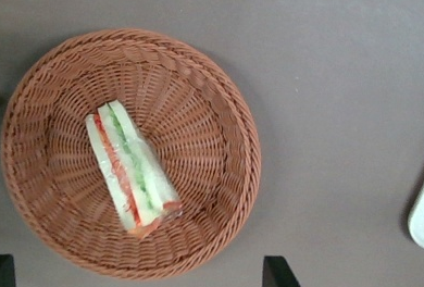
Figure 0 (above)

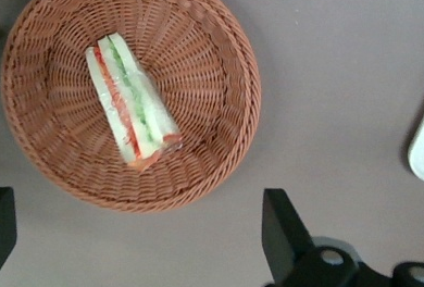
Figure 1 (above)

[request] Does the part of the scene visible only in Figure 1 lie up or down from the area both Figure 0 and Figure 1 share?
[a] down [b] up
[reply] [a]
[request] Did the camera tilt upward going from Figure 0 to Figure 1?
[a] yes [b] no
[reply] [b]
